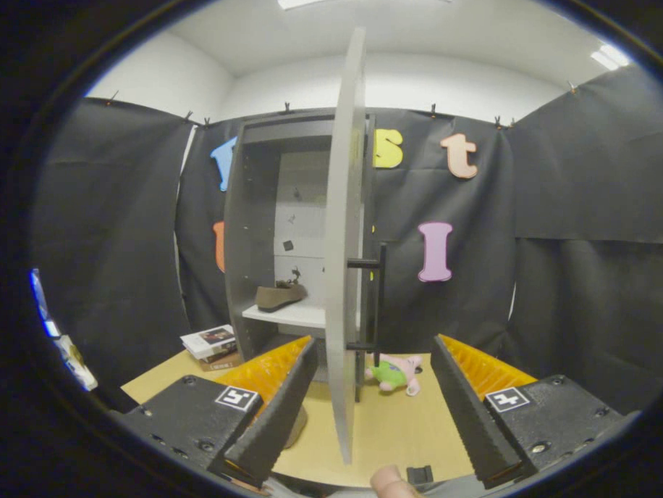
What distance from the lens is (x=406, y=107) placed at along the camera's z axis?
1049 millimetres

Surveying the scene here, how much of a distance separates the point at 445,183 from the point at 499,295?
69.8 cm

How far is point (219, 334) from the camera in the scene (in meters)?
0.874

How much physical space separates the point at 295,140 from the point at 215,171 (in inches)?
31.07

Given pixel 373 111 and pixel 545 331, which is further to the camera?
pixel 373 111

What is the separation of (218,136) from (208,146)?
0.092m

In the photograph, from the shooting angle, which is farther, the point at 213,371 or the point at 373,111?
the point at 373,111

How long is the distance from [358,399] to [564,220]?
1094mm

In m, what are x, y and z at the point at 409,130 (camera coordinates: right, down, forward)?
(0.371, -0.711, 1.034)

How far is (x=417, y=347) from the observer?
1.066m

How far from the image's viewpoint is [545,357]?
0.591m

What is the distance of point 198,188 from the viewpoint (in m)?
1.195

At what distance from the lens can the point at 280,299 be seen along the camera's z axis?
732 mm

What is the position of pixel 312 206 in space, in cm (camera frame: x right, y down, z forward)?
(-7.5, -17.8, 87.1)

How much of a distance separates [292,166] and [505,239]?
3.447 feet

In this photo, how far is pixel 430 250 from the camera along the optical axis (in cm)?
103.5

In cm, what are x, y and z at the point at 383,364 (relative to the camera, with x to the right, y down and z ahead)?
(17.1, 47.9, 75.1)

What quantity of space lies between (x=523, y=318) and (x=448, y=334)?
40.5cm

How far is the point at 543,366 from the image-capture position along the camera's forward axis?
0.584 m

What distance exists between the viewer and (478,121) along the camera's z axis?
0.936m

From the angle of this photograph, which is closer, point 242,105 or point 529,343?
point 529,343
